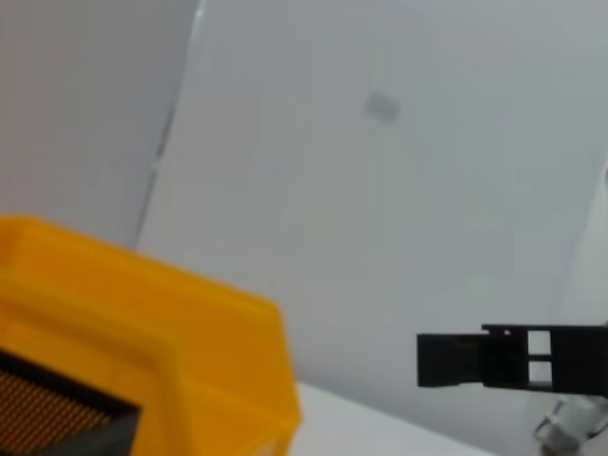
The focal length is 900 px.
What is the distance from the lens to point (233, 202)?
2.850 ft

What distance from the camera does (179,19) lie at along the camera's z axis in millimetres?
833

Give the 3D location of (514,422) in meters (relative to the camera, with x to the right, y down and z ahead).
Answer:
(0.192, 0.178, 0.828)

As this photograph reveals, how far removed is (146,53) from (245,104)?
0.364 ft

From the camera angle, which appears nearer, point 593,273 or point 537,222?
point 537,222

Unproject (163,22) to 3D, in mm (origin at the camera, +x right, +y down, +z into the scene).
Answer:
(-126, -183, 803)

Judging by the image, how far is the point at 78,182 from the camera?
752 mm

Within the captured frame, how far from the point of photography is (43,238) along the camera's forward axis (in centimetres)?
57.4

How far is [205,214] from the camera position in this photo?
0.88 meters

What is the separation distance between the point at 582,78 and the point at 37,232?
19.33 inches

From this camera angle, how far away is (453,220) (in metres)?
0.83

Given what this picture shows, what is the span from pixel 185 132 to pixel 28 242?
32.1 cm

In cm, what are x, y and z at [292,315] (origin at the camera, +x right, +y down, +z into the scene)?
(-1.1, 8.4, 86.4)

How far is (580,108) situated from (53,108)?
45.1 cm

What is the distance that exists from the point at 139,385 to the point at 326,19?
511 millimetres

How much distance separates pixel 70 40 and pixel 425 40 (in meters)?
0.32

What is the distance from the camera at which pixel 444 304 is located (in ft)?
2.74

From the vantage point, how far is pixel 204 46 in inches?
33.95

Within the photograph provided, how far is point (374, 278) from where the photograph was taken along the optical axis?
0.85 metres

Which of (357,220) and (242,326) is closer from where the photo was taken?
(242,326)

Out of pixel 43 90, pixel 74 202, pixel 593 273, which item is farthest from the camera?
pixel 593 273

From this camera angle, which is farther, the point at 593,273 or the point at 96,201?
the point at 593,273

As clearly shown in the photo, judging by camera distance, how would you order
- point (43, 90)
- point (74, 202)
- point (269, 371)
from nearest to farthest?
point (269, 371) → point (43, 90) → point (74, 202)
